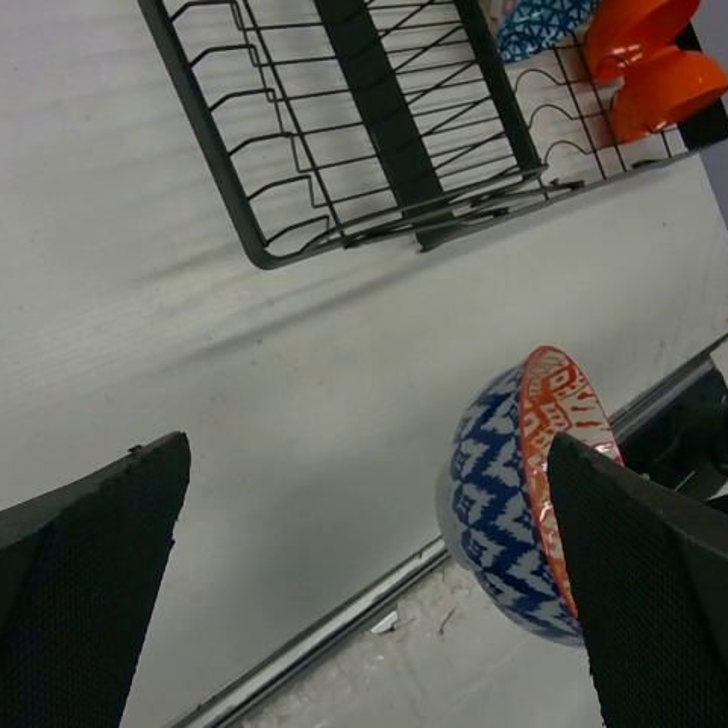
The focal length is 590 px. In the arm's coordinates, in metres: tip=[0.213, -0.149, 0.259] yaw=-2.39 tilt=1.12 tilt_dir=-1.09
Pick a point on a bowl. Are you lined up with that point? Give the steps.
Bowl: pixel (513, 501)
Where the gripper would land, going straight down: (173, 481)
Error right in the image ≈ 0.059 m
Error up in the image ≈ -0.009 m
Image right, in the arm's axes = (cos(yaw), sin(yaw)) = (cos(-2.39), sin(-2.39)) = (-0.731, -0.683)
Image up, in the arm's axes = (-sin(yaw), cos(yaw)) = (0.683, -0.731)
Move = error right * image right + error up * image up = 0.059 * (-0.731, -0.683) + (-0.009) * (0.683, -0.731) = (-0.049, -0.034) m
Goal = tip + move = (0.213, -0.149) + (-0.049, -0.034) = (0.164, -0.183) m
Length of the move = sqrt((-0.049)^2 + (-0.034)^2) = 0.060 m
Lined up (within 0.02 m)? 0.060 >= 0.02, so no
